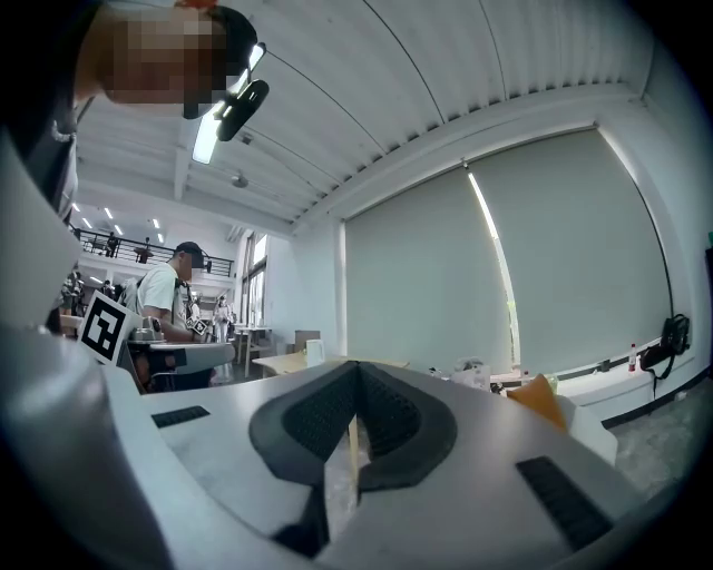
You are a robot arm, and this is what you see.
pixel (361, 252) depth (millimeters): 2167
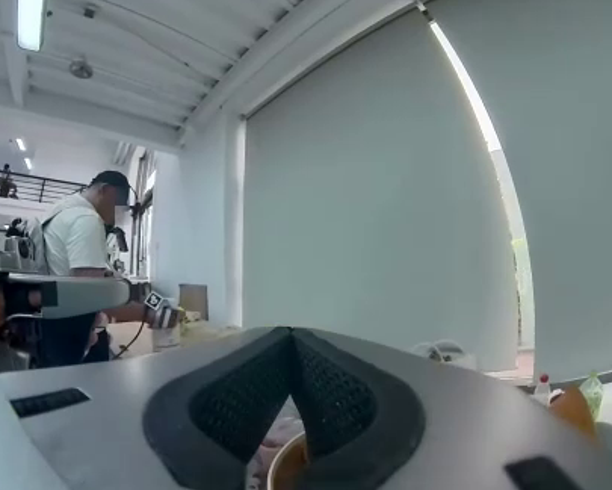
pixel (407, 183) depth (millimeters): 1081
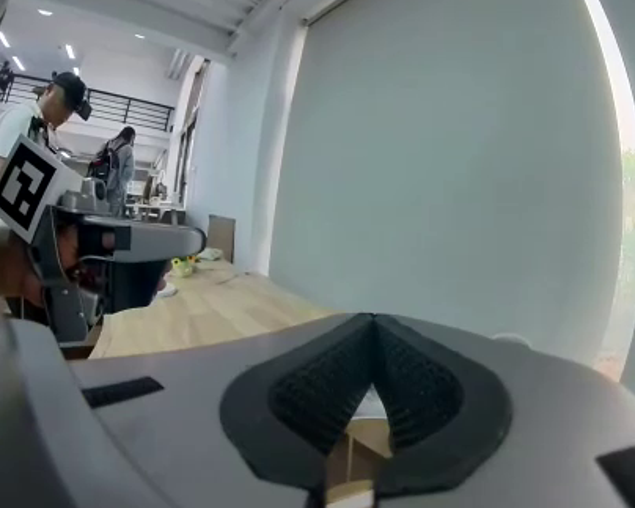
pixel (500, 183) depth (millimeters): 616
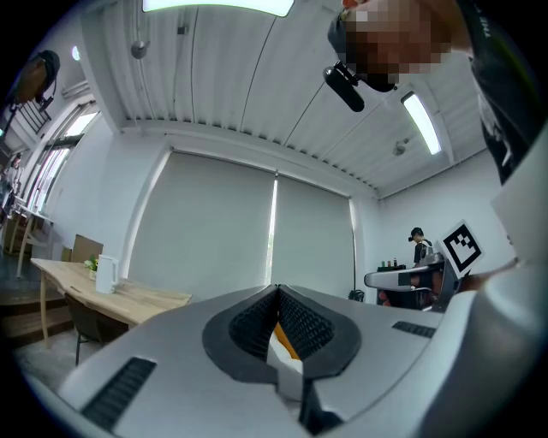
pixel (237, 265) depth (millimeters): 1544
